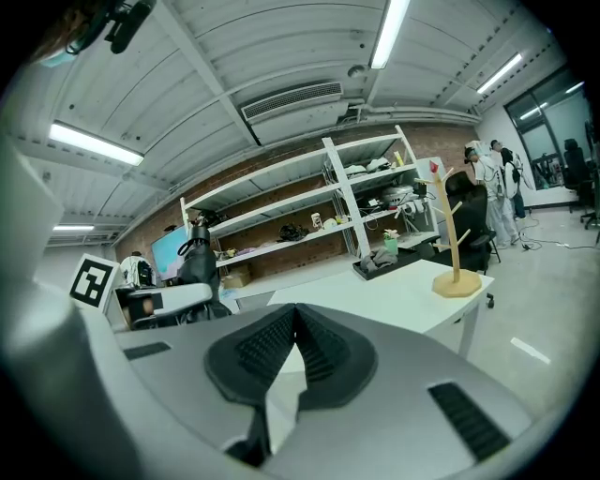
| distance camera to pixel column 274, row 174 (feet) | 5.4 |
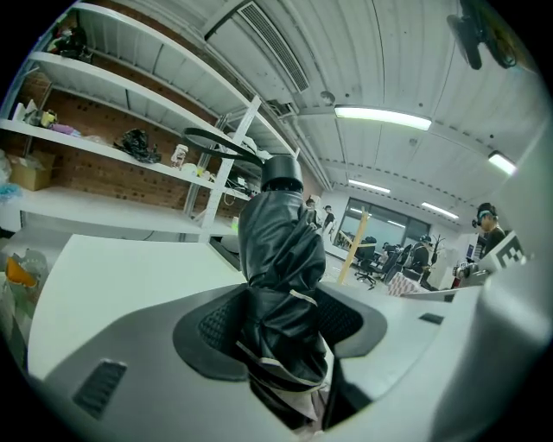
| distance camera to pixel column 374, row 217 (feet) | 14.3 |
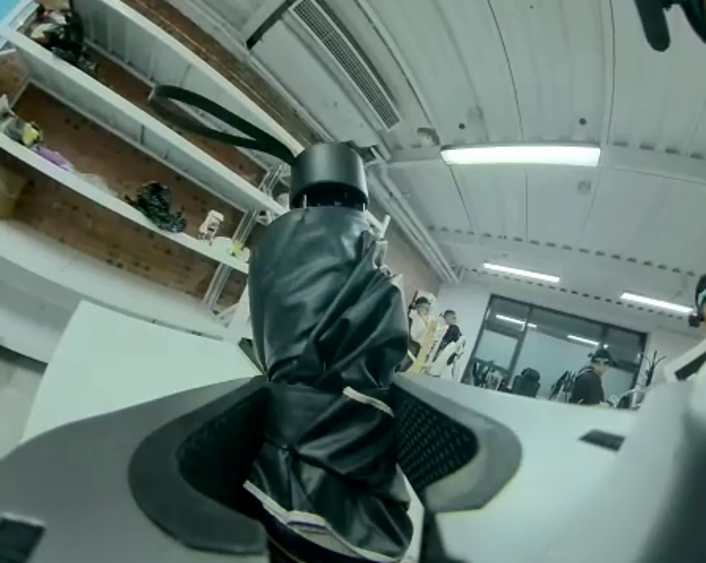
| distance camera to pixel column 161, row 349 (feet) | 1.5 |
